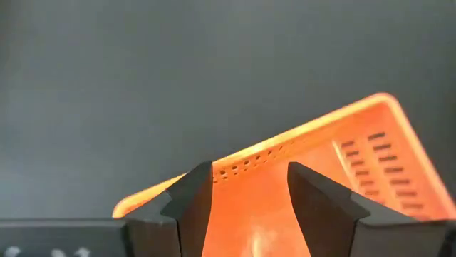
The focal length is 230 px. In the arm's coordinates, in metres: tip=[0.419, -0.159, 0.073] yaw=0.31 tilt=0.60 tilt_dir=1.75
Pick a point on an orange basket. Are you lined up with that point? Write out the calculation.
Orange basket: pixel (357, 145)
Where the gripper would land if lowered straight down: (238, 176)
Gap right in the picture: about 0.082 m
Gap up in the picture: about 0.021 m
Picture right, in the arm's axes = (cos(yaw), sin(yaw)) = (cos(0.31), sin(0.31)) = (0.952, 0.305)
Picture up, in the arm's axes = (-sin(yaw), cos(yaw)) = (-0.305, 0.952)
Move = gap right * picture right + gap up * picture up = 0.082 * (0.952, 0.305) + 0.021 * (-0.305, 0.952) = (0.072, 0.045) m
Goal = tip + move = (0.419, -0.159) + (0.072, 0.045) = (0.491, -0.114) m
Distance to move = sqrt(0.072^2 + 0.045^2) = 0.085 m
Lined up (within 0.02 m)? 0.085 >= 0.02, so no
